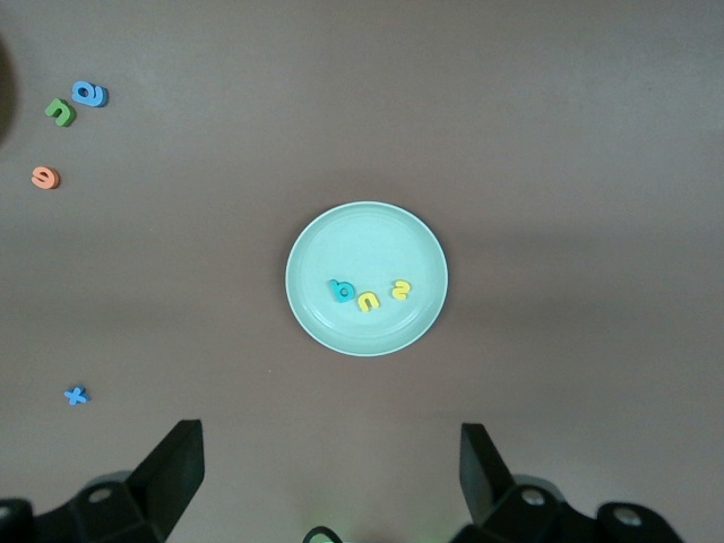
### Is the target, the blue plate seen at [365, 266], left or right of where the fingers are?
Going by the photo, right.

### Estimate the distance between the camera and the blue plate seen at [365, 266]. Round it.
Roughly 55 centimeters from the viewpoint.

### Up or down, and how much, to bring the fingers in line with the blue plate seen at [365, 266] in the wrist camera picture? Round it.
Approximately 2 centimeters up.

